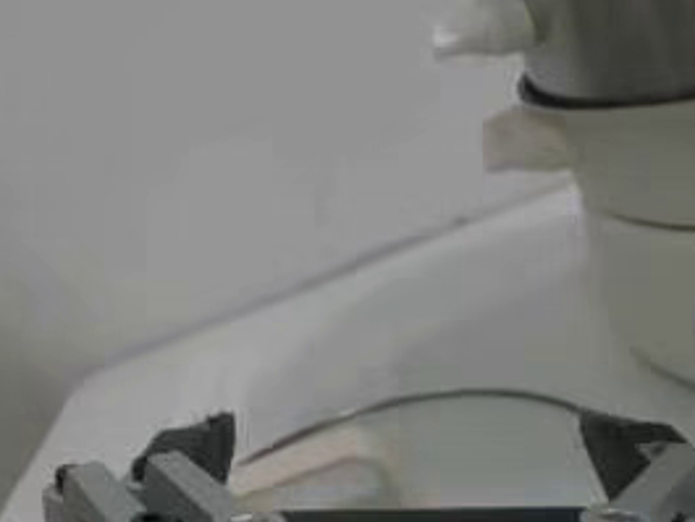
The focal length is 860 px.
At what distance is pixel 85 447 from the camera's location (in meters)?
0.62

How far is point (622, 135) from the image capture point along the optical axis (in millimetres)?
346

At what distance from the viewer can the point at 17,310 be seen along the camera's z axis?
761 millimetres

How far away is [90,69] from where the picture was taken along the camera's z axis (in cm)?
69.9

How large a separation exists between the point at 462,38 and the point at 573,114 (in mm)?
61

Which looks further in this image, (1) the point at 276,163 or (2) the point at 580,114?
(1) the point at 276,163

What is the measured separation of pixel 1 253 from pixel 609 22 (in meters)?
0.58

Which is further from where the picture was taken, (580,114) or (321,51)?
(321,51)

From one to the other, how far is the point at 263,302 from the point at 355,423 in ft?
0.88

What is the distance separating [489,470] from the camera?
407 millimetres

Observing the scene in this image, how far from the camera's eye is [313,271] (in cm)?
75.2

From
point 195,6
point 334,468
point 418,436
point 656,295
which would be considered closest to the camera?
point 334,468

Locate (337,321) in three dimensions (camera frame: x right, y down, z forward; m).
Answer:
(-0.008, 0.044, 0.647)

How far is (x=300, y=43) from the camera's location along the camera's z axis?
693 millimetres

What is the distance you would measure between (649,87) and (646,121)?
1.3 cm

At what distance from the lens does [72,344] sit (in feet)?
2.53

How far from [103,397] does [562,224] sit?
1.259ft

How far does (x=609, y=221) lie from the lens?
0.40 meters

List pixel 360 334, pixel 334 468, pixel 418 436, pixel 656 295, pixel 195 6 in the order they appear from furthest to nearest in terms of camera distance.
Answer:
pixel 195 6, pixel 360 334, pixel 418 436, pixel 656 295, pixel 334 468

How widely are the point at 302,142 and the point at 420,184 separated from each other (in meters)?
0.11

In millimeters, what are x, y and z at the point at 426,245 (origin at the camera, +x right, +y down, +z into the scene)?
(66, -14, 722)

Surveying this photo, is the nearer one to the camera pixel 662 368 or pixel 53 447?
pixel 662 368

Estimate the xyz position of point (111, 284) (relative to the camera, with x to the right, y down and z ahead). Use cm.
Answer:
(-20.5, 2.0, 75.5)
